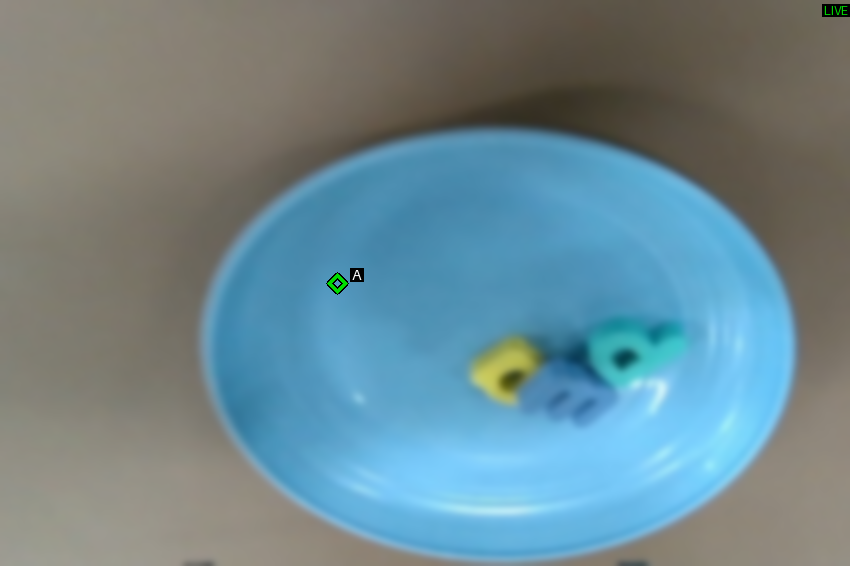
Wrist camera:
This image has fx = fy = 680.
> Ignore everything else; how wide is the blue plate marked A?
Looks like 191 mm.
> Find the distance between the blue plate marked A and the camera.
It's about 224 mm away.
